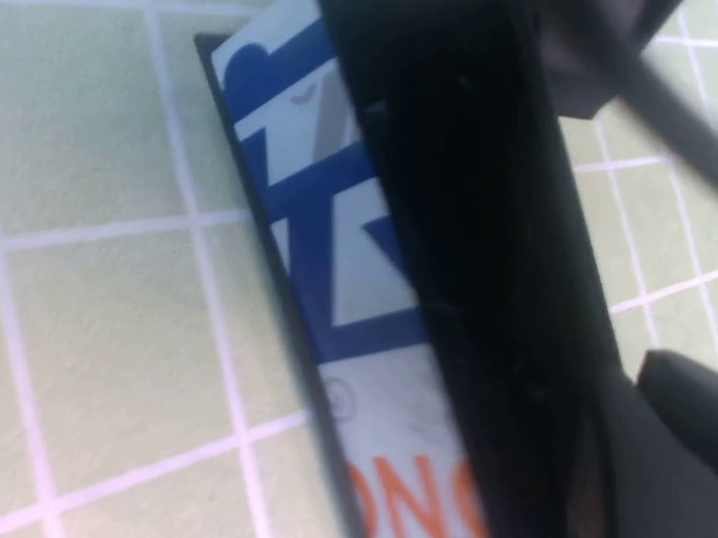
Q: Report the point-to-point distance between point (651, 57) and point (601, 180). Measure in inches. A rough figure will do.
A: 3 in
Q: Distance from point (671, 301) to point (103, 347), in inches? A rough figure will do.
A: 7 in
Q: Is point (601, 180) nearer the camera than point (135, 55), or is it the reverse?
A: point (135, 55)
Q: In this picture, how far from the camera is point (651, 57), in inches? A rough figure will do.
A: 11 in
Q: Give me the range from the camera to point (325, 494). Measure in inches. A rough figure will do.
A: 6 in
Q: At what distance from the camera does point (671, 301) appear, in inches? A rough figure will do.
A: 9 in
